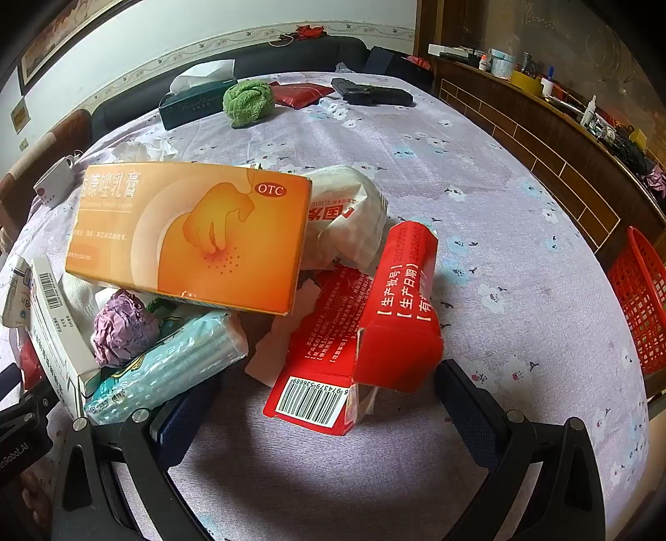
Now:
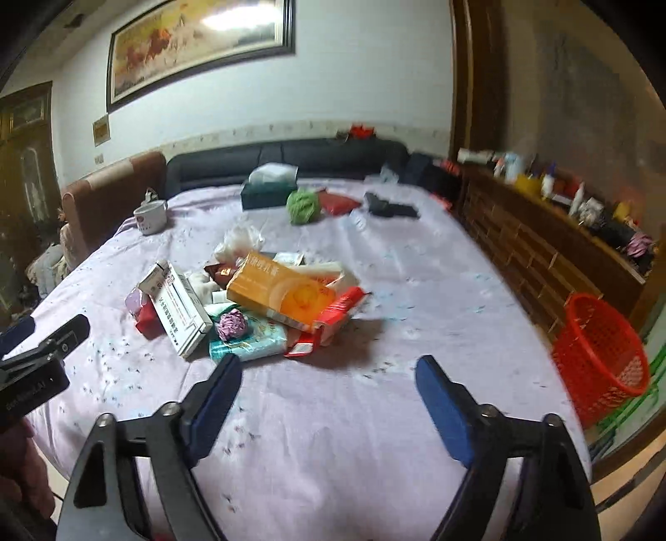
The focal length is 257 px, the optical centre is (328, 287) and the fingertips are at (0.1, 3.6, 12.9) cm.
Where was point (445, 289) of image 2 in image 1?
[502, 207]
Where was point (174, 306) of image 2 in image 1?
[46, 341]
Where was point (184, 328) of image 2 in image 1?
[66, 385]
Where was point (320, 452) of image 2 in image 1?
out of view
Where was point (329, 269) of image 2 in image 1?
[332, 185]
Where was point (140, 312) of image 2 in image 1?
[22, 362]
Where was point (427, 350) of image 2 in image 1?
[525, 334]
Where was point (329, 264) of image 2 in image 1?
[323, 175]
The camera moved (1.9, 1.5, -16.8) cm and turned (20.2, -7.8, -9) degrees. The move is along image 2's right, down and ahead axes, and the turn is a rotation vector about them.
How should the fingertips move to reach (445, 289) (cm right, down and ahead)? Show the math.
Match in image 1: (502, 207)
Lens distortion: too large to triangulate
Depth ≈ 33.7 cm
Right of the camera ≈ 16.6 cm
Down from the camera ≈ 0.2 cm
From the fingertips = (right, down, depth) − fingertips = (16.6, 0.2, 33.7) − (0.1, 3.6, 12.9) = (16.5, -3.4, 20.8) cm
Would the fingertips close on that exact spot? no
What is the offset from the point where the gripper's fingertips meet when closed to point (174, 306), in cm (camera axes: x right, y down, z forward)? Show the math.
Match in image 1: (46, 341)
Lens distortion: too large to triangulate
Depth ≈ 25.1 cm
Right of the camera ≈ -17.3 cm
Down from the camera ≈ 2.1 cm
From the fingertips = (right, down, depth) − fingertips = (-17.3, 2.1, 25.1) − (0.1, 3.6, 12.9) = (-17.4, -1.5, 12.2) cm
Would the fingertips close on that exact spot? no
